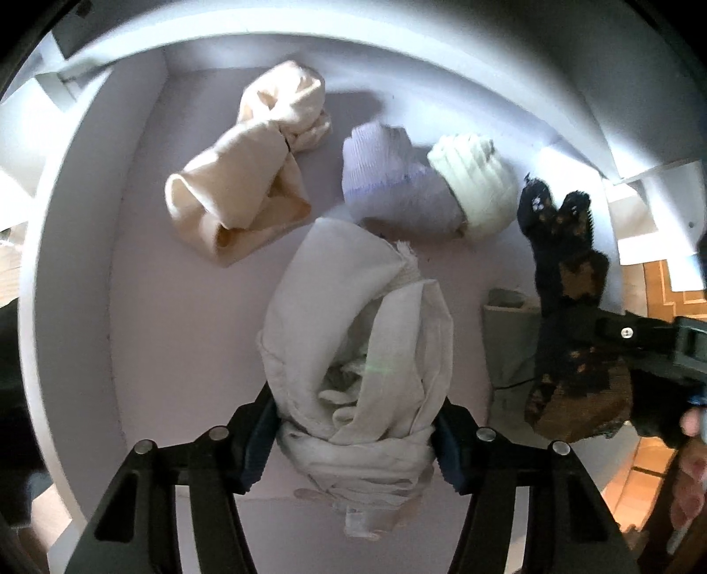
camera to the spot at pixel (435, 405) distance pls
Give it in cm.
Answer: About 9.5 centimeters
camera to the spot at pixel (438, 345) distance pls
Give it in cm.
Answer: About 9.7 centimeters
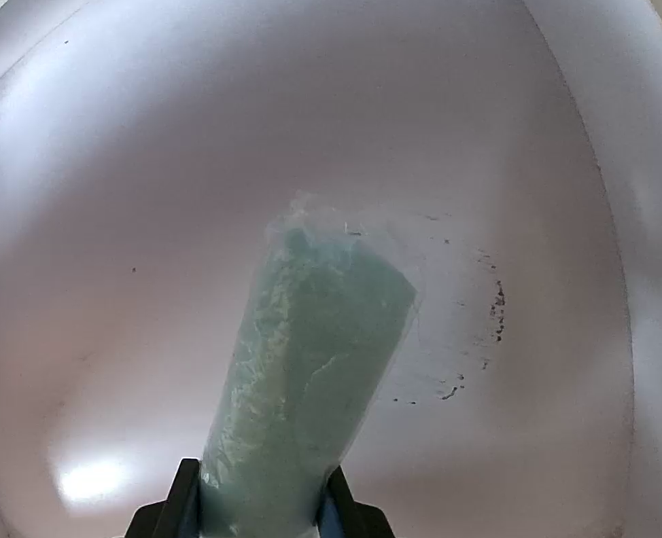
camera to the spot at pixel (300, 350) distance pls
Give it in cm.
Answer: About 9.2 centimeters
camera to the spot at pixel (298, 365) distance pls
Give it in cm.
Answer: About 9.2 centimeters
